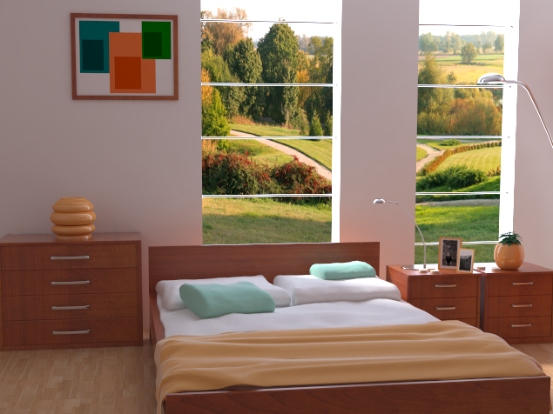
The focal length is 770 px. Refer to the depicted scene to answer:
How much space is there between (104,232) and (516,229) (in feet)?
8.95

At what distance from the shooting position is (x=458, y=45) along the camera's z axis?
7.00 m

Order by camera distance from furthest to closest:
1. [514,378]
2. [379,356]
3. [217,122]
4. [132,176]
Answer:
1. [217,122]
2. [132,176]
3. [379,356]
4. [514,378]

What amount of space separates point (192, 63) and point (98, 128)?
0.70 metres

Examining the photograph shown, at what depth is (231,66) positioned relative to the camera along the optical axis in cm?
690

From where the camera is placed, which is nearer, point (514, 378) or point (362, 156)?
point (514, 378)

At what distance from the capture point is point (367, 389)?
2784mm

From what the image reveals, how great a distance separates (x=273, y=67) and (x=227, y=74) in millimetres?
424

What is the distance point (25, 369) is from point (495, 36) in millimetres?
5003

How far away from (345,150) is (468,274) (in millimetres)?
1133

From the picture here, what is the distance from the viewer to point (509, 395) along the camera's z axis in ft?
9.49

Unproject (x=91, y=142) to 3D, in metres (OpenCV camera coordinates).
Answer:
(-1.14, -0.40, 4.68)

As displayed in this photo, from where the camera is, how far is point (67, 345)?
4.35 meters

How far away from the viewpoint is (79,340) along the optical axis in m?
4.36

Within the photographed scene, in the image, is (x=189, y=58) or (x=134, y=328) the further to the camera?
(x=189, y=58)

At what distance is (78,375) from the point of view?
3.85m

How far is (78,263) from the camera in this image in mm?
4329

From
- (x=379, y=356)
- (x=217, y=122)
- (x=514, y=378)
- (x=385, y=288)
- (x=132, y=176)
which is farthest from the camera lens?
(x=217, y=122)

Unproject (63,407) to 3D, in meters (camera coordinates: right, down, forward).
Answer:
(-0.95, 0.89, 3.37)

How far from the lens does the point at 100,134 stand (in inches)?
185

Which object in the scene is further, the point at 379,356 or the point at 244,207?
the point at 244,207

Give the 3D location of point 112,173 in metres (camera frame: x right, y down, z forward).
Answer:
(-1.01, -0.21, 4.72)

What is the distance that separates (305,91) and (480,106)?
1.56 metres
